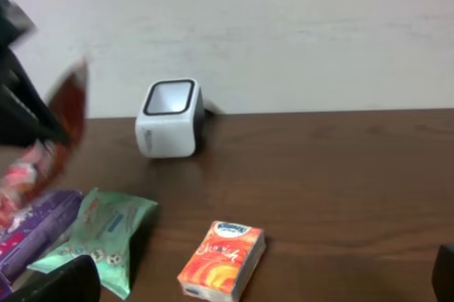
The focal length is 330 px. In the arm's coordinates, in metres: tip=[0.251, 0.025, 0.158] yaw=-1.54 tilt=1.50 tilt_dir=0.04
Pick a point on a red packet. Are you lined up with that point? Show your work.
Red packet: pixel (42, 157)
Going straight down, the gripper lands: below the picture
Error right in the picture ~ -0.181 m
Error up in the picture ~ 0.168 m
Picture right, in the arm's axes = (cos(yaw), sin(yaw)) = (cos(-1.54), sin(-1.54)) = (0.031, -1.000)
Picture up, in the arm's axes = (-sin(yaw), cos(yaw)) = (1.000, 0.031)
Move = error right * picture right + error up * picture up = -0.181 * (0.031, -1.000) + 0.168 * (1.000, 0.031) = (0.162, 0.186) m
New position = tip + move = (0.251, 0.025) + (0.162, 0.186) = (0.413, 0.211) m
Length of the move = sqrt(0.162**2 + 0.186**2) = 0.247 m
Lined up (within 0.02 m)? 0.247 >= 0.02, so no
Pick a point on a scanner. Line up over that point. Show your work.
Scanner: pixel (170, 118)
Going straight down, the gripper lands: below the picture
Error right in the picture ~ -0.139 m
Error up in the picture ~ 0.377 m
Picture right, in the arm's axes = (cos(yaw), sin(yaw)) = (cos(-1.54), sin(-1.54)) = (0.031, -1.000)
Picture up, in the arm's axes = (-sin(yaw), cos(yaw)) = (1.000, 0.031)
Move = error right * picture right + error up * picture up = -0.139 * (0.031, -1.000) + 0.377 * (1.000, 0.031) = (0.373, 0.151) m
New position = tip + move = (0.251, 0.025) + (0.373, 0.151) = (0.624, 0.176) m
Length of the move = sqrt(0.373**2 + 0.151**2) = 0.402 m
Already lined up (within 0.02 m)? 0.402 >= 0.02, so no
